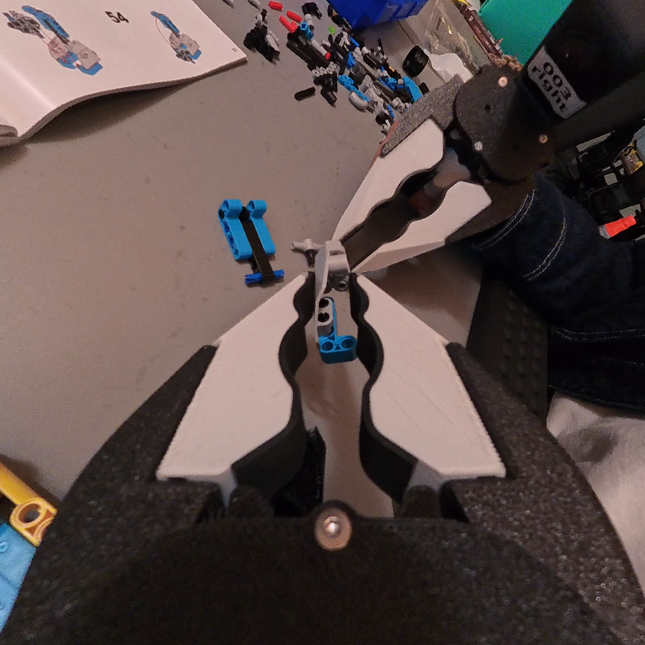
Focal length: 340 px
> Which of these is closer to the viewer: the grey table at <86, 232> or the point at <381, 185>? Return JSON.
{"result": "grey table at <86, 232>"}
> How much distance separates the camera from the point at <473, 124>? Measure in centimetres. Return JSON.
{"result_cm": 20.3}
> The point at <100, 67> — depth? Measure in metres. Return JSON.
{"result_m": 0.169}
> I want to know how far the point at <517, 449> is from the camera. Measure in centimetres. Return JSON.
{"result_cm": 6.7}
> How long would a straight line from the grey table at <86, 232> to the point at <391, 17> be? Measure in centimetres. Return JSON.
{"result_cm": 47.2}
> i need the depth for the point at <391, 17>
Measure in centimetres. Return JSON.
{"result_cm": 41.0}
